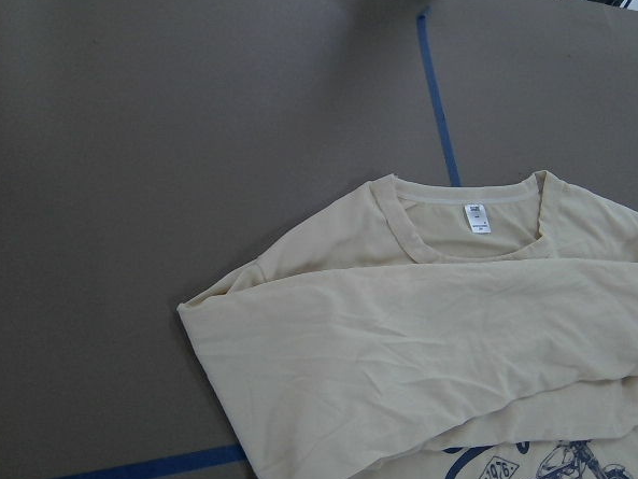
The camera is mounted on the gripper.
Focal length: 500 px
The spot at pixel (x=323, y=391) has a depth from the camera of 13 in.
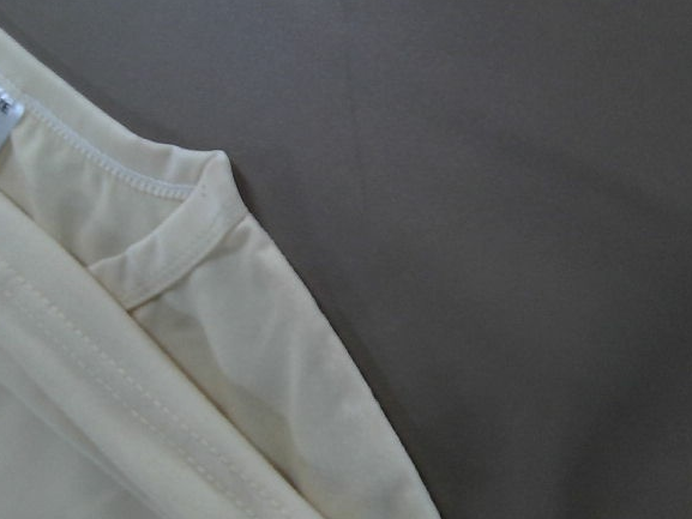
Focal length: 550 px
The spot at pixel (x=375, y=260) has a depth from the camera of 6 in.
